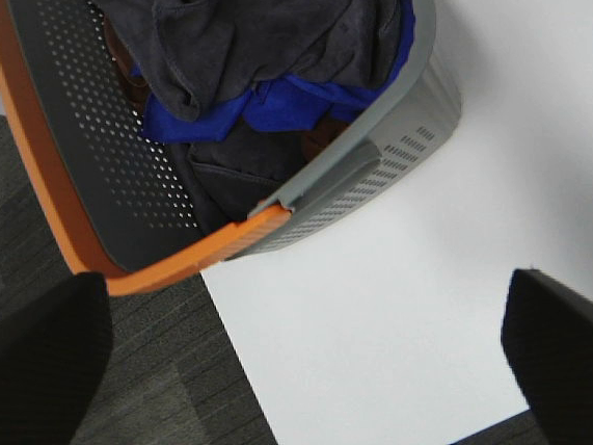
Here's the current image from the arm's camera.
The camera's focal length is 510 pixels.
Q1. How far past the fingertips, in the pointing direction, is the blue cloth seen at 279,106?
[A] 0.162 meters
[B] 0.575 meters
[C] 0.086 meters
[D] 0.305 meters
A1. D

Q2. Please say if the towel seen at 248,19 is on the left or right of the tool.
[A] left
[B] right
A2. A

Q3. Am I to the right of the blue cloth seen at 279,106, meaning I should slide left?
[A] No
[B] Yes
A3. B

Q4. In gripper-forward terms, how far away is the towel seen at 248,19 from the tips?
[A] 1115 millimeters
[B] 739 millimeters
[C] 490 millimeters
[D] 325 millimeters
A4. D

